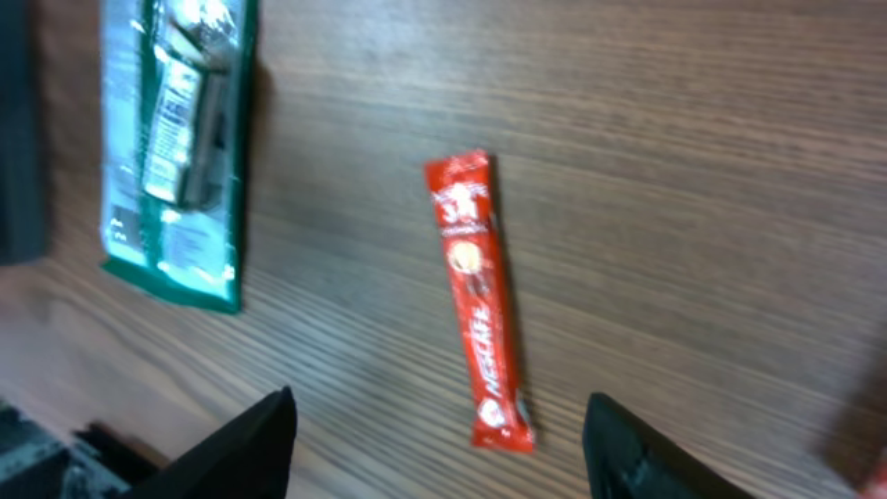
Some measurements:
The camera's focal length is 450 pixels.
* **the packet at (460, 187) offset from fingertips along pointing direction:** 0.141 meters
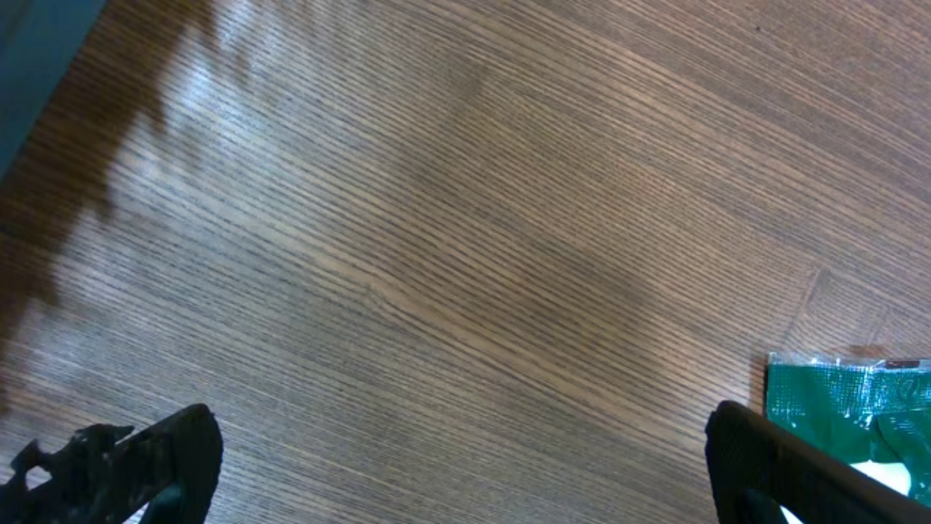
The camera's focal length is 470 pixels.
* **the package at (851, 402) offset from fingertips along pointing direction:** 0.084 meters
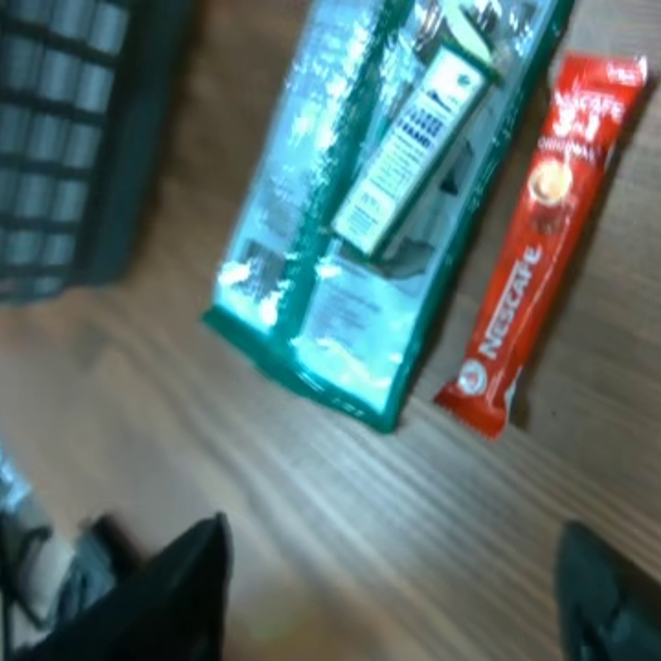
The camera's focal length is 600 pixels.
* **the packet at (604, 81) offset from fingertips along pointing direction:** 0.169 meters
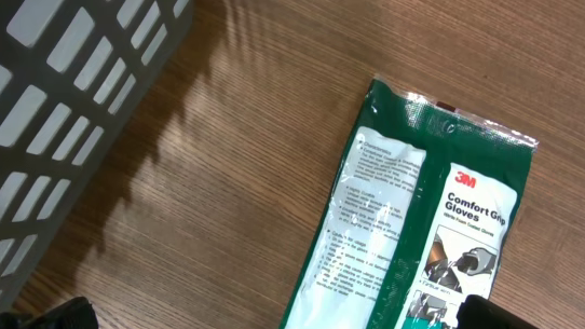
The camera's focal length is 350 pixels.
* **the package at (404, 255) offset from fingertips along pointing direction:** 0.124 meters
